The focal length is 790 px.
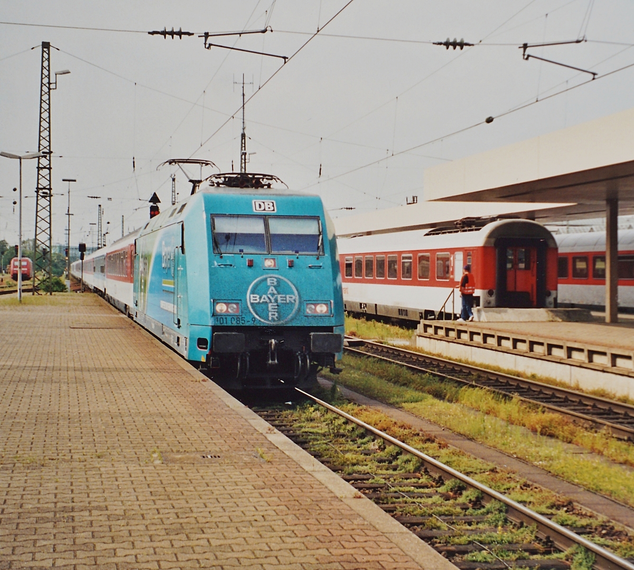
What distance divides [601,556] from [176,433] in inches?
179

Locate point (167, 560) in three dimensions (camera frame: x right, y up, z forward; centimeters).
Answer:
(-87, -160, 462)

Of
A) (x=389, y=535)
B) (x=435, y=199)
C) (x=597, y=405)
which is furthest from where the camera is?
(x=435, y=199)

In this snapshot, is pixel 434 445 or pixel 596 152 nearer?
pixel 434 445

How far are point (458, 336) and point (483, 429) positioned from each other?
9058 mm

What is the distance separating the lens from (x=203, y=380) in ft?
40.3

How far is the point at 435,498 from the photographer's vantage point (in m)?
7.09

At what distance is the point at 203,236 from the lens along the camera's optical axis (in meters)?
12.0

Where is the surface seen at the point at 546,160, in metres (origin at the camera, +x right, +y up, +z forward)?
(4.86, 2.63, 16.84)

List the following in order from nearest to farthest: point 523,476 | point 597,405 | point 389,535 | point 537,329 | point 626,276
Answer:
point 389,535
point 523,476
point 597,405
point 537,329
point 626,276

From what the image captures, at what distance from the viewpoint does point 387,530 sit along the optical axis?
536 cm

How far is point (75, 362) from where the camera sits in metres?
14.8

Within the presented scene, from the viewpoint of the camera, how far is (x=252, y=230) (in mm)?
12289

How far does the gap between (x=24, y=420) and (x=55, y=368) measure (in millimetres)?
4994

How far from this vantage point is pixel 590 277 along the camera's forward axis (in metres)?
28.0

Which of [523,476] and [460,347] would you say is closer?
[523,476]

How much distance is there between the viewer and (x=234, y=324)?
11.6m

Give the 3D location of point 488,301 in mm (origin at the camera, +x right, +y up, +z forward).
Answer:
(4716, -450, 21844)

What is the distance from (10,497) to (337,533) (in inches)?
97.8

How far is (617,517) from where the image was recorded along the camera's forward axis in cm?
690

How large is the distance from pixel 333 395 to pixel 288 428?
9.07ft

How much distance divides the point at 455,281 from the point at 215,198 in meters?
12.0

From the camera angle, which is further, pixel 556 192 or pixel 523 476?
pixel 556 192
